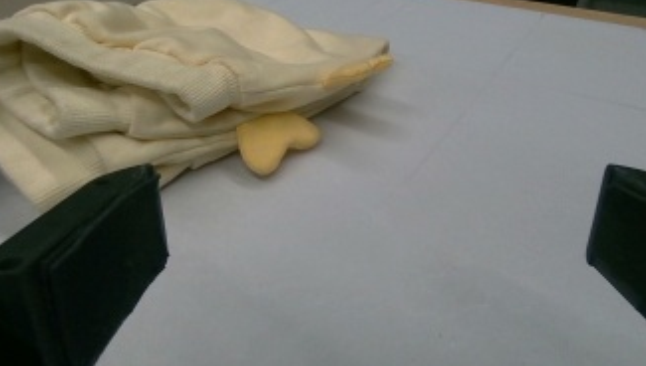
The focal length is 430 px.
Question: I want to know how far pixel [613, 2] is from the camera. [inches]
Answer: Approximately 51.2 inches

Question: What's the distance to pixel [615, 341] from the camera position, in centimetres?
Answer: Approximately 14.7 centimetres

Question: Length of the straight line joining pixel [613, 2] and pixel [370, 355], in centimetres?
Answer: Approximately 159.3 centimetres

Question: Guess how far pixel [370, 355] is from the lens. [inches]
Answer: Approximately 5.8 inches

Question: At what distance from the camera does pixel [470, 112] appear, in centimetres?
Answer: Approximately 26.2 centimetres

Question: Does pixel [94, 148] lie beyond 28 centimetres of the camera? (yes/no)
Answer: No

